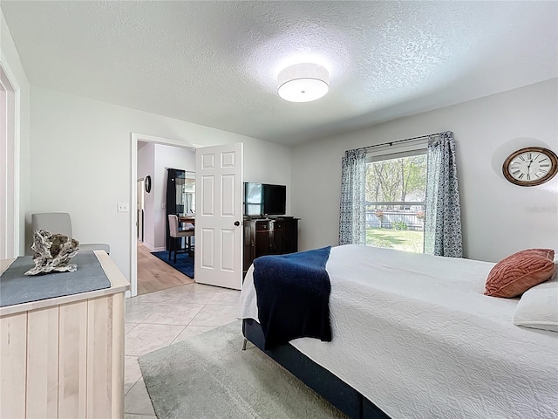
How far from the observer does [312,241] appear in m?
4.68

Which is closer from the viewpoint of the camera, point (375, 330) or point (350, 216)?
point (375, 330)

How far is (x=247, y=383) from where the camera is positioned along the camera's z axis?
156cm

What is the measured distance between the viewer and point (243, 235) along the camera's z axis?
3.76 metres

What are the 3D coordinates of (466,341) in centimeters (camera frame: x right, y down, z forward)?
(67, 47, 88)

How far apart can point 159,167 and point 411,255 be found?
5.77 metres

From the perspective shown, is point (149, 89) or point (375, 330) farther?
point (149, 89)

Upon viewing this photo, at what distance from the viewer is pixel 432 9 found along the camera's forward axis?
59.7 inches

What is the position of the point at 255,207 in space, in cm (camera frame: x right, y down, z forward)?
(-41, -4, 437)

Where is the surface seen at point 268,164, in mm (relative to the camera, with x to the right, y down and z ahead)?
(-195, -873, 4754)

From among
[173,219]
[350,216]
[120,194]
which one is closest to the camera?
[120,194]

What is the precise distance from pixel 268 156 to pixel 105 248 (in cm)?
305

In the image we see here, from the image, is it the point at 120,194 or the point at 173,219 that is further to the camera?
the point at 173,219

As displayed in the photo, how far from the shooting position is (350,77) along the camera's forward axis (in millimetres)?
2309

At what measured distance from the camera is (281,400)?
1.43 meters

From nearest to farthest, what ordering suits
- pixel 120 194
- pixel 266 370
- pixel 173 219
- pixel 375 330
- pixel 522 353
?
pixel 522 353 < pixel 375 330 < pixel 266 370 < pixel 120 194 < pixel 173 219

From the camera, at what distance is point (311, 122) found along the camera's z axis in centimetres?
362

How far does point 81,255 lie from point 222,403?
1.19 meters

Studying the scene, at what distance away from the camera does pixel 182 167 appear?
6312mm

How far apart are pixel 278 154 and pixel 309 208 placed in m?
1.26

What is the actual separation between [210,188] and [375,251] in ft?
8.03

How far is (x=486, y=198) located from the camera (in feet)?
8.93

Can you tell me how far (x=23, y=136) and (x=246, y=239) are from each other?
2727mm
